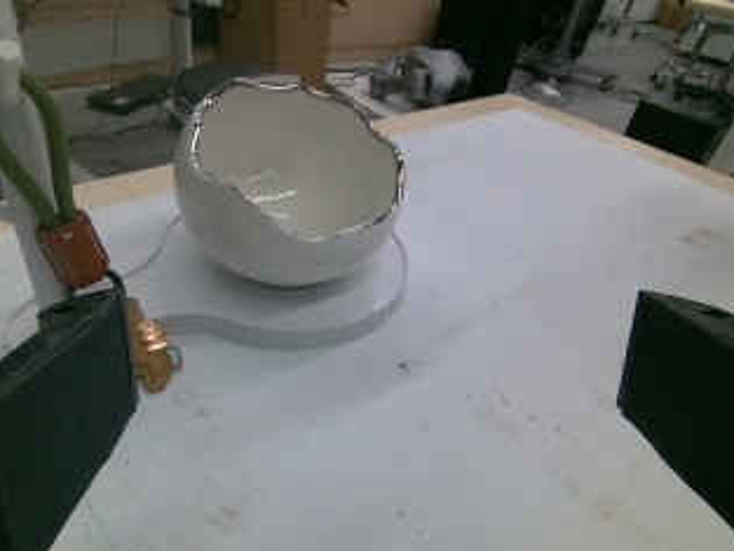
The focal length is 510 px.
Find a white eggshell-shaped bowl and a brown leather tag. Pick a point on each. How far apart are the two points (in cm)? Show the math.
White eggshell-shaped bowl: at (289, 169), depth ≈ 34.7 cm
Brown leather tag: at (71, 247), depth ≈ 22.9 cm
Difference in the image plane ≈ 10.8 cm
Depth difference = 34.7 − 22.9 = 11.8 cm
Distance = √(difference in the image plane² + depth difference²) = √(10.8² + 11.8²) = 16.0 cm
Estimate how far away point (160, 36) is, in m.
1.91
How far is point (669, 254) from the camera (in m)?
0.43
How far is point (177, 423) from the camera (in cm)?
24.9
